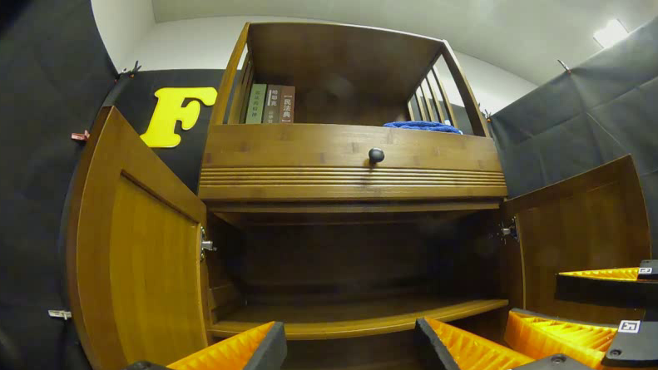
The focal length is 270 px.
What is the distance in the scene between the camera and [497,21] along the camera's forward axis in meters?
1.473

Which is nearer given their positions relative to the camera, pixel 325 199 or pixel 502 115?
pixel 325 199

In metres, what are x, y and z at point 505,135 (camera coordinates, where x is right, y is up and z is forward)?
(1.004, 0.333, 1.264)

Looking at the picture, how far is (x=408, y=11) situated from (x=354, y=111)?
1.515 m

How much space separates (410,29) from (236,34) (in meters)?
1.391

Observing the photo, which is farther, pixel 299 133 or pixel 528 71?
pixel 528 71

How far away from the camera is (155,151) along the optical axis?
78.3cm

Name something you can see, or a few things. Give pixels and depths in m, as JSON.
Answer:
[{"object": "inner shelf", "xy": [355, 317], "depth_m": 0.453}]

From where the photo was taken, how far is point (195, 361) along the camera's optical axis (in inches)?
3.23

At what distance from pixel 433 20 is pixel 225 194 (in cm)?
223.9

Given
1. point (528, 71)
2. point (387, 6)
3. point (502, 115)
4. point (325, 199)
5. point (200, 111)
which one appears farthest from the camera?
point (528, 71)

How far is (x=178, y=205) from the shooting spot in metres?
0.254

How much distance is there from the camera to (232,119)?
0.588 meters

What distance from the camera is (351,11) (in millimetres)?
1682

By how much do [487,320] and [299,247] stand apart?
0.533m

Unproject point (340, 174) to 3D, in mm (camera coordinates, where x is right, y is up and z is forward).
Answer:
(18, 20, 423)

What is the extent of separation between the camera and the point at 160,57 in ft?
4.491

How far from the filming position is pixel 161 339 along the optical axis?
16.1 cm
